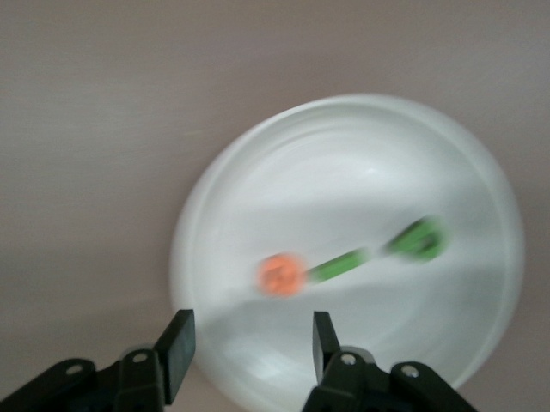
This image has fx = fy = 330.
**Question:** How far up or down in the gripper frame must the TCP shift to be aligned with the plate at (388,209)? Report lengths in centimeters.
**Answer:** Up: 5.2 centimeters

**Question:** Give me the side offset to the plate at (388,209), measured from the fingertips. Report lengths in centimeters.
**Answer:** Right: 8.2 centimeters

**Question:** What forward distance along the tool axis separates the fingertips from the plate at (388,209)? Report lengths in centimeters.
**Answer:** 5.2 centimeters

